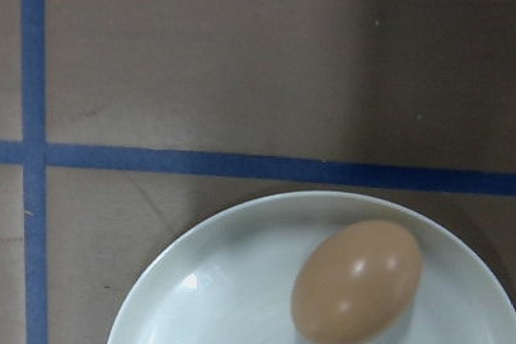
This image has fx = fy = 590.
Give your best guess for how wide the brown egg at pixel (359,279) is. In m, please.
0.061 m
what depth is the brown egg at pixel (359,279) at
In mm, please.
228 mm
